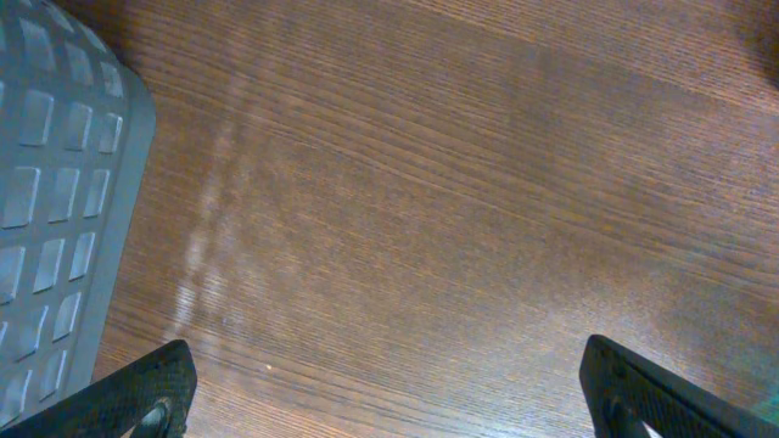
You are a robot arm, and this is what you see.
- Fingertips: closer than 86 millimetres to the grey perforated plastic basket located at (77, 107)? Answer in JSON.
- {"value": false}
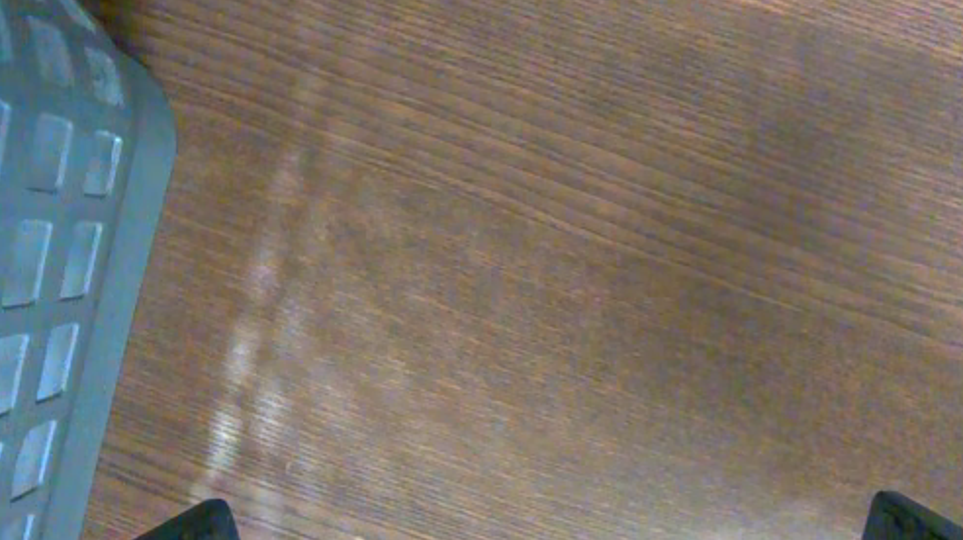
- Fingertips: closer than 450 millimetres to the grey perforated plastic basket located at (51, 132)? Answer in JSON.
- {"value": true}
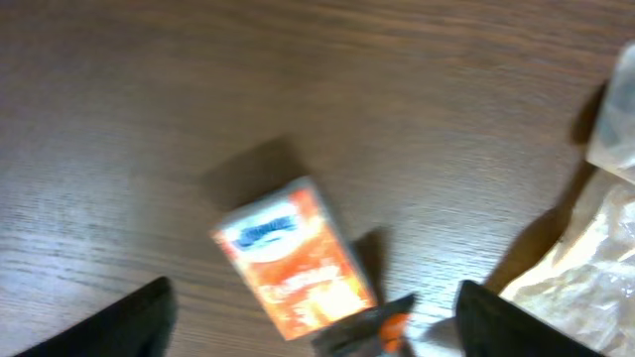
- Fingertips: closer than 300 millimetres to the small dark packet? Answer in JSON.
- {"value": true}
